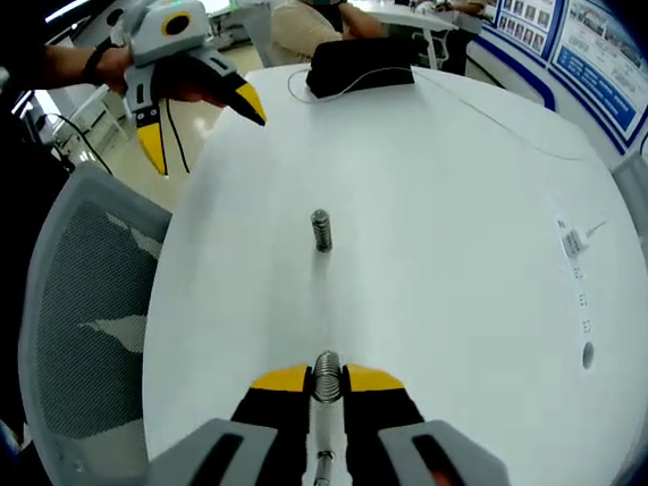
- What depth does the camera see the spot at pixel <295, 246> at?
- 25.0 cm
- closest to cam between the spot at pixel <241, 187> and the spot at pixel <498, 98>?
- the spot at pixel <241, 187>
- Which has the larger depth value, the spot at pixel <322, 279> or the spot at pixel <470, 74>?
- the spot at pixel <470, 74>
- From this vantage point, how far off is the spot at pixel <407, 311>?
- 21.1 cm
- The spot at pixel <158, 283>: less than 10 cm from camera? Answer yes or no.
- no
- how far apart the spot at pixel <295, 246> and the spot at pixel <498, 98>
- 64.2 cm
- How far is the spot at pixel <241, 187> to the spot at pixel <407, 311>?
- 24.8 cm
